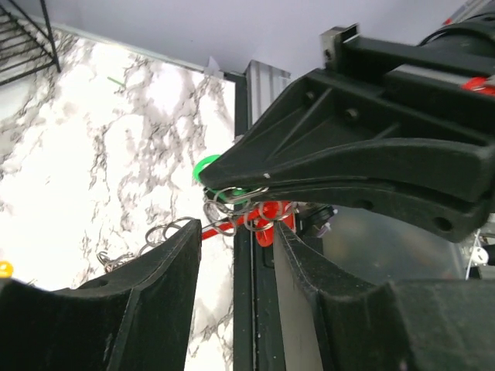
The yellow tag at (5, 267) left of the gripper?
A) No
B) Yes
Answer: B
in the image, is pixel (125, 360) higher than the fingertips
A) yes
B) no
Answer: B
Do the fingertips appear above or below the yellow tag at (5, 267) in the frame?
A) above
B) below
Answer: A
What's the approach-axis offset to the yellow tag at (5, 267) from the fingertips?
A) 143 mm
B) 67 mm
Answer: B
